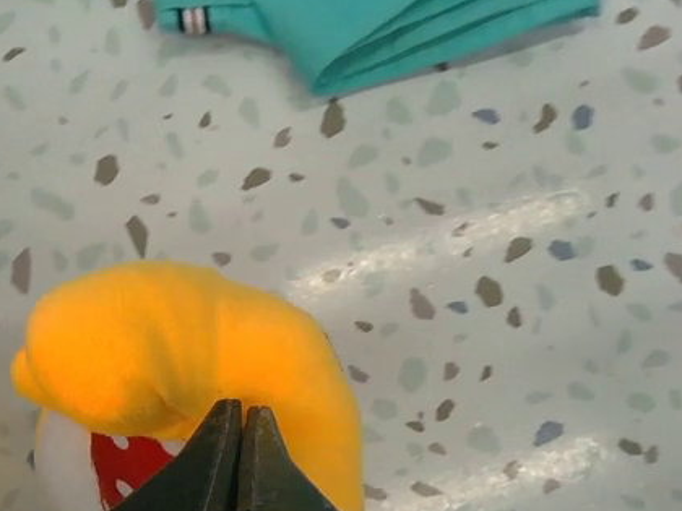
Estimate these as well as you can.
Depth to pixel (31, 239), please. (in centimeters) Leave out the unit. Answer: 36.8
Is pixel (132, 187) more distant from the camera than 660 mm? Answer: no
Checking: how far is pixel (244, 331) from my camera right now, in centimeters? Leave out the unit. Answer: 14.7
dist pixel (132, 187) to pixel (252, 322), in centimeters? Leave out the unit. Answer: 25.7
